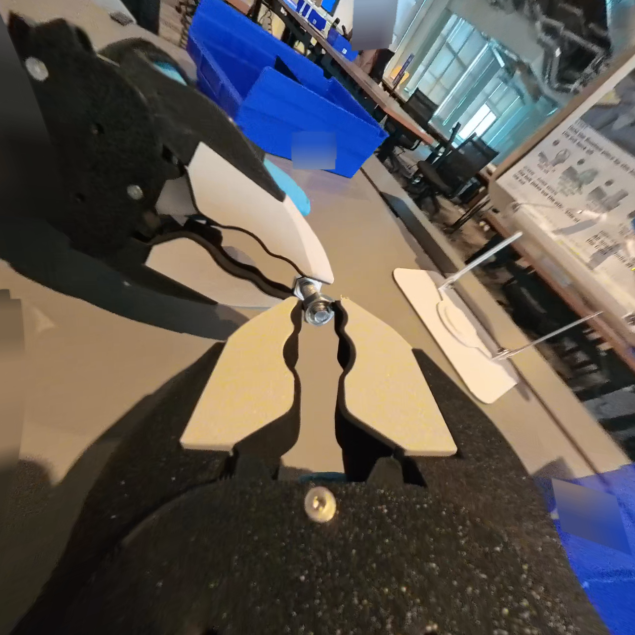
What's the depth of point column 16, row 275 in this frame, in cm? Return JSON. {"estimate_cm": 15.5}
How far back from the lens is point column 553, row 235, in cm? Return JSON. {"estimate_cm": 35.1}
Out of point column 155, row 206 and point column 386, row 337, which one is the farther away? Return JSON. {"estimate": "point column 155, row 206"}
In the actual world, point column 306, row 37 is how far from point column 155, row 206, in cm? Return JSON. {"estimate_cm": 377.8}
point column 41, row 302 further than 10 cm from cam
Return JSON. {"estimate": true}
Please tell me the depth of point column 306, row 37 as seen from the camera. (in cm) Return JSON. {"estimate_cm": 269.4}
